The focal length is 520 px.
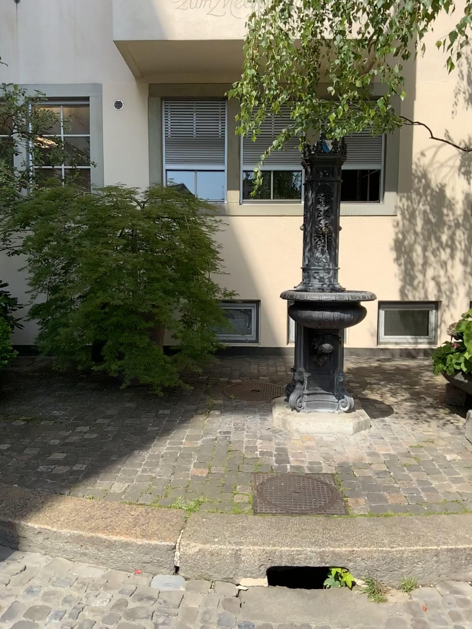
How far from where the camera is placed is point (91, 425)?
3.90 meters

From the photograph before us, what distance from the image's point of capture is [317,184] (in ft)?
12.7

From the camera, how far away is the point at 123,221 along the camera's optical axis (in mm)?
4379

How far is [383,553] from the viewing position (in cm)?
243

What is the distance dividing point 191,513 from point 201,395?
2.07 meters

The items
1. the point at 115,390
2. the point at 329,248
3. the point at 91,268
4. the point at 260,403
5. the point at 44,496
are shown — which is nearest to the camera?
the point at 44,496

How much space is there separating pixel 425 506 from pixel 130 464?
1710 millimetres

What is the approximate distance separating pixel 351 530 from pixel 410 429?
1524 mm

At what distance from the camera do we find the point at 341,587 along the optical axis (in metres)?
2.38

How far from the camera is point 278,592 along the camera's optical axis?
91.4 inches

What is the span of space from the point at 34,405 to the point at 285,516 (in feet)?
8.51

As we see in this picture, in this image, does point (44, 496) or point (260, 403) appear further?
point (260, 403)

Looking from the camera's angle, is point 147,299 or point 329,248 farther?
point 147,299

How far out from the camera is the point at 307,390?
13.2 ft

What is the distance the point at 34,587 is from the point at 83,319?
7.80 ft

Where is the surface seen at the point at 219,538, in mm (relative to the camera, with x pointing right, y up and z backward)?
(-86, -1064, -2473)

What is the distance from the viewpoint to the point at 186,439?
3.64 m

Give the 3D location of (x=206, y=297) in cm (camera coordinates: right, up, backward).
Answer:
(-27, 14, -466)

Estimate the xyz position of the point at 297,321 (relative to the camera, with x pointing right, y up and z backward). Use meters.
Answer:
(0.41, -0.06, -3.59)

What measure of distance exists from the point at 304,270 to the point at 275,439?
49.8 inches

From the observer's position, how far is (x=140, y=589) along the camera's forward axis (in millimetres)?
2275

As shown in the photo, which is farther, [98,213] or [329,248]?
[98,213]

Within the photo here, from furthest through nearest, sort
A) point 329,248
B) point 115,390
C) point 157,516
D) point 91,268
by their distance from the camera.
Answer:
point 115,390 → point 91,268 → point 329,248 → point 157,516
